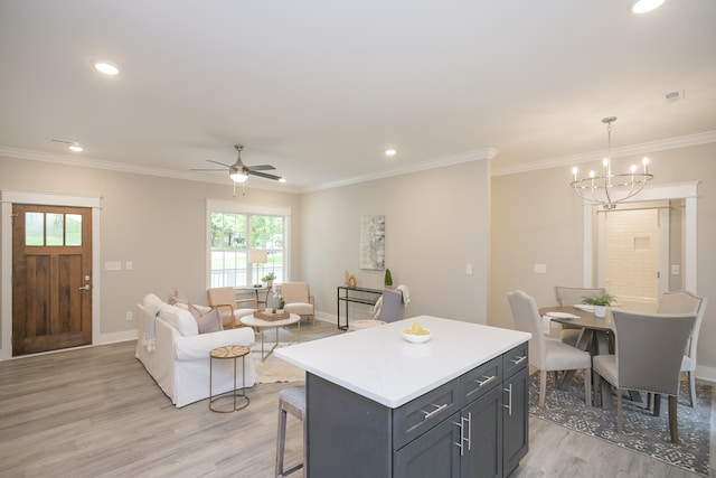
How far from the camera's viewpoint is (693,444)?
2.61 m

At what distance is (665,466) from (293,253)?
6.41 m

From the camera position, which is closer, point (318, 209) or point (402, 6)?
point (402, 6)

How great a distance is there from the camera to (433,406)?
154 centimetres

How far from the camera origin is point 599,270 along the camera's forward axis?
4.78m

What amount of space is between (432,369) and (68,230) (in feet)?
18.8

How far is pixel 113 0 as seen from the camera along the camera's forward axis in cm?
179

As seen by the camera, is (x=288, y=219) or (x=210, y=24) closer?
(x=210, y=24)

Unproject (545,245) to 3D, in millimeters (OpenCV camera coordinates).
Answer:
(2779, 100, 5059)

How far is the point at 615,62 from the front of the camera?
7.84 ft

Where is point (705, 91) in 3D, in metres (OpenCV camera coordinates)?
(2.90, -1.23, 2.84)

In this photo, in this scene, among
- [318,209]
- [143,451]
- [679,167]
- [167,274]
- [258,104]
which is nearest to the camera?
[143,451]

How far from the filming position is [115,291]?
532cm

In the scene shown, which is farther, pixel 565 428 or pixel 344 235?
pixel 344 235

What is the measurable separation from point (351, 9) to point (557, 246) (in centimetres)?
445

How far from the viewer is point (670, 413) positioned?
8.68 ft

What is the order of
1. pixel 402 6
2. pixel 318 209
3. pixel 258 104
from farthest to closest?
pixel 318 209 > pixel 258 104 > pixel 402 6

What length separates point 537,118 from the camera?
3447 mm

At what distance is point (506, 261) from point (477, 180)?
1.63 metres

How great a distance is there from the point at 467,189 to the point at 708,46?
2.70 meters

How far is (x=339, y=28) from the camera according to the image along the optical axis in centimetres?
204

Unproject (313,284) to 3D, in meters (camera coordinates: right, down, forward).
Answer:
(-0.94, 0.98, 7.29)

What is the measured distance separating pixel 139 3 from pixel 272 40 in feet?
2.34
